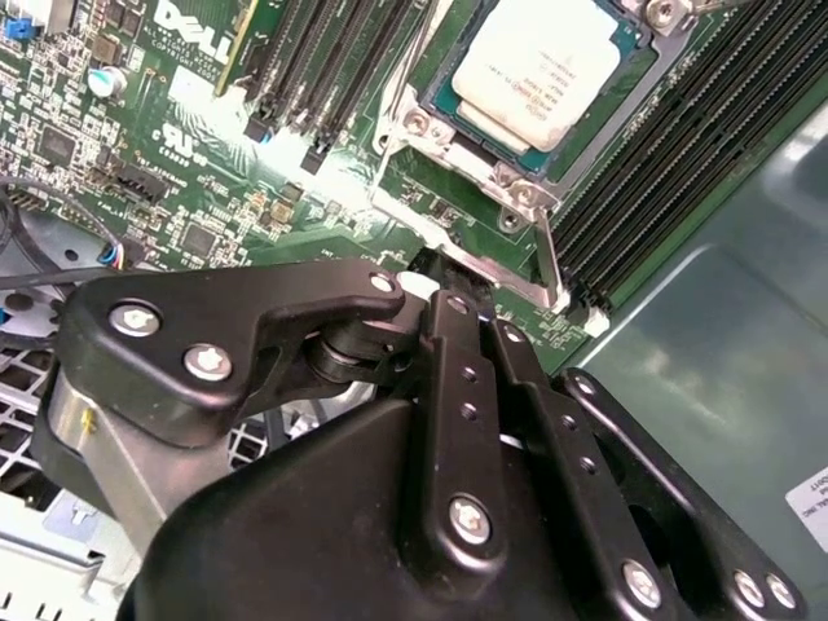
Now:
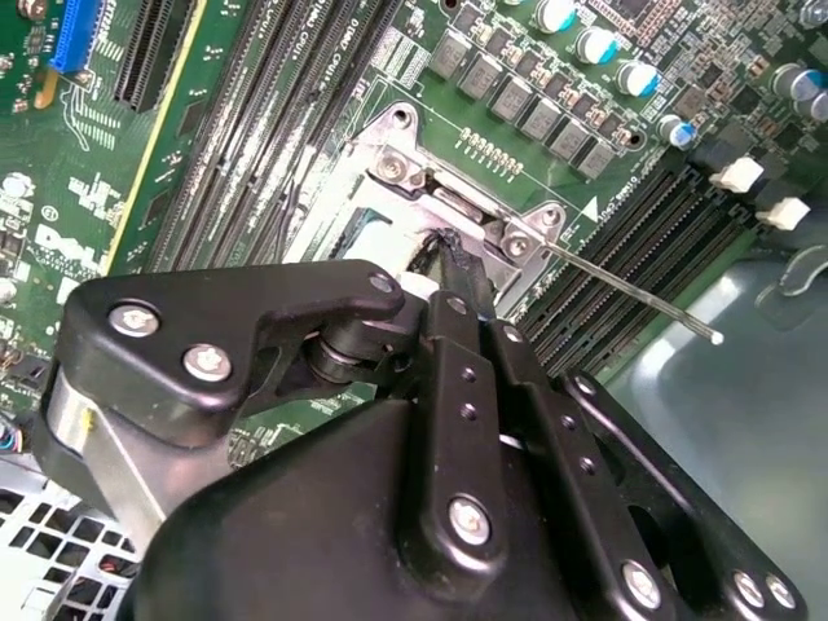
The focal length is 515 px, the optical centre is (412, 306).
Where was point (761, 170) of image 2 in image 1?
out of view
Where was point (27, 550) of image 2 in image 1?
hidden
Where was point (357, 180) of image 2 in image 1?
out of view
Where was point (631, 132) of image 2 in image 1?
out of view
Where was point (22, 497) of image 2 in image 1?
hidden
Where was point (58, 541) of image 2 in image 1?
hidden
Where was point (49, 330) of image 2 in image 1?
[155, 134]
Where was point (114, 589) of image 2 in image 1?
hidden
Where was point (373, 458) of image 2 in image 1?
on the gripper
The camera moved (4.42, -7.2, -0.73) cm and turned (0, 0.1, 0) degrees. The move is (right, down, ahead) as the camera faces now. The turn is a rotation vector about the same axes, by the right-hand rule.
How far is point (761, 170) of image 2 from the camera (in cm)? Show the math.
In image 1: out of view, so can't triangulate
Estimated depth ≈ 13.8 cm
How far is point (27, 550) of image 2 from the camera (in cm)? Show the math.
In image 1: hidden, so can't triangulate
Estimated depth ≈ 23.7 cm
